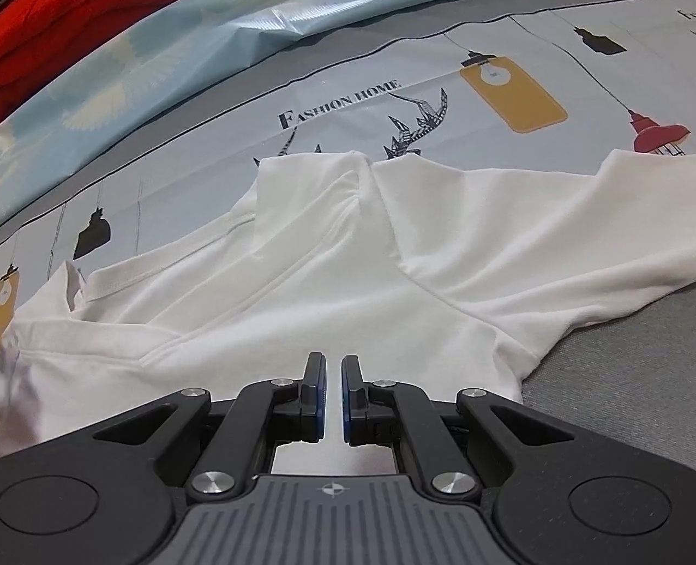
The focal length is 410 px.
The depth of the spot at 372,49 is 42 cm.
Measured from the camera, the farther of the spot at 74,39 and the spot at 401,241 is the spot at 74,39.
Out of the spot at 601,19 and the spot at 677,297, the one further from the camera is the spot at 601,19.
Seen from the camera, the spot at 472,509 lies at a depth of 5 cm.
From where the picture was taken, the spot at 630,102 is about 30 cm away.
